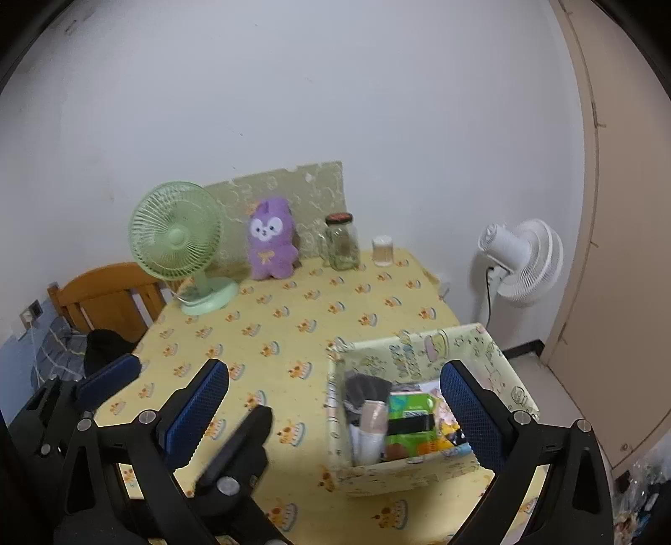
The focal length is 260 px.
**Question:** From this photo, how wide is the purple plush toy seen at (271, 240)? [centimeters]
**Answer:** About 13 cm.

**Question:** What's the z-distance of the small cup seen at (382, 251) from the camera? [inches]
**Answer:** About 26 in.

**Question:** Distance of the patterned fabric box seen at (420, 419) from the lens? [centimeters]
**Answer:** About 22 cm.

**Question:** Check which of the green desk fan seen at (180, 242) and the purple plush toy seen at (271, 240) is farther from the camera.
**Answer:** The purple plush toy.

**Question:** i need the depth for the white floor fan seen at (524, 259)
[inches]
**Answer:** About 24 in.

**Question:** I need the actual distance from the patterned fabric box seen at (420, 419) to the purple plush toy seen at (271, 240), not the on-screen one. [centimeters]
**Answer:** About 56 cm.

